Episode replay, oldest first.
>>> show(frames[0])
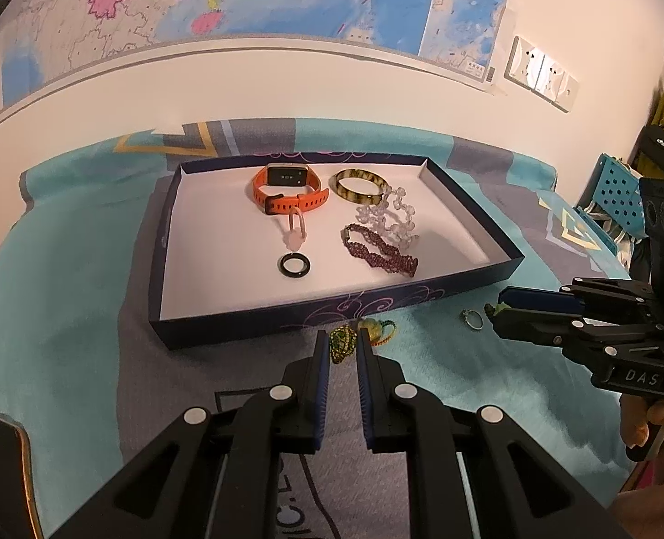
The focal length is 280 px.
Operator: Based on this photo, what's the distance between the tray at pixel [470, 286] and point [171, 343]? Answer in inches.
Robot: roughly 8.9 in
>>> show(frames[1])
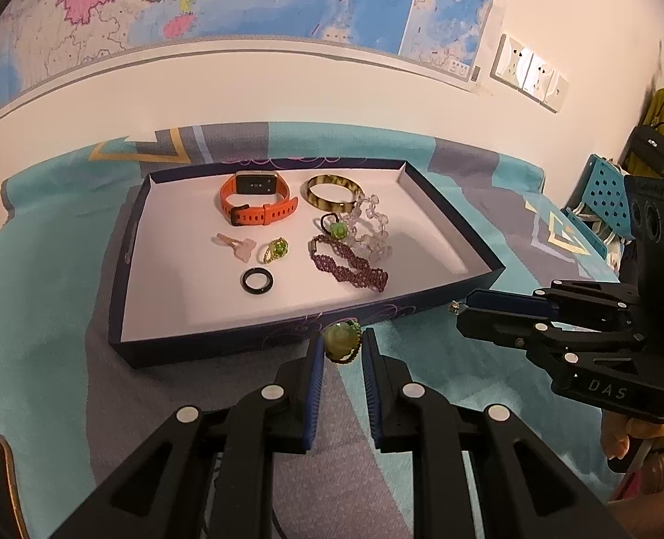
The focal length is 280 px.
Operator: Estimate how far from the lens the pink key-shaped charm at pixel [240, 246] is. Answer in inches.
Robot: Depth: 8.4 in.
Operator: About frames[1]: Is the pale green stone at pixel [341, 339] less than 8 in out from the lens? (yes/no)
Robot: Yes
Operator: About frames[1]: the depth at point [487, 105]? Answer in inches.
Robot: Its depth is about 14.5 in.
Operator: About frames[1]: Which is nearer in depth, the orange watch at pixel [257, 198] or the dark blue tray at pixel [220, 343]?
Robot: The dark blue tray is closest.
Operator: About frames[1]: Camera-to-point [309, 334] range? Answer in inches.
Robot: The camera is 6.6 in from point [309, 334].
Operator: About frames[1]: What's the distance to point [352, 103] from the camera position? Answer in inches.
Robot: Estimated at 12.9 in.
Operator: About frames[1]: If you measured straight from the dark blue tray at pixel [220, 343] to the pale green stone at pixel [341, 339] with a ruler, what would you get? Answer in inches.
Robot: I get 2.8 in.
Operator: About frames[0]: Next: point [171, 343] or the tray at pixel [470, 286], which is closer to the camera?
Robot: Point [171, 343].
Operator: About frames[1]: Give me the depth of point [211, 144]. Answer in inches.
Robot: 11.5 in or so.
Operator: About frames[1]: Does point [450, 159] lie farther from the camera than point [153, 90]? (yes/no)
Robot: Yes
